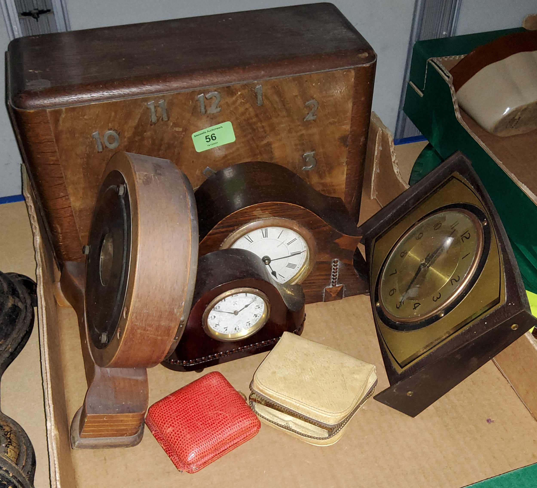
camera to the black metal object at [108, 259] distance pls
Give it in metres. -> 0.681
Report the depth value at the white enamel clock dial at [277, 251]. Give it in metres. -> 0.745
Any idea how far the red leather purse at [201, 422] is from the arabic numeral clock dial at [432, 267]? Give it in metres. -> 0.227
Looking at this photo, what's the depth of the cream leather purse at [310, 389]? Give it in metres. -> 0.679
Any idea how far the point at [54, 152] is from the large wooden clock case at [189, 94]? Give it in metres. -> 0.120
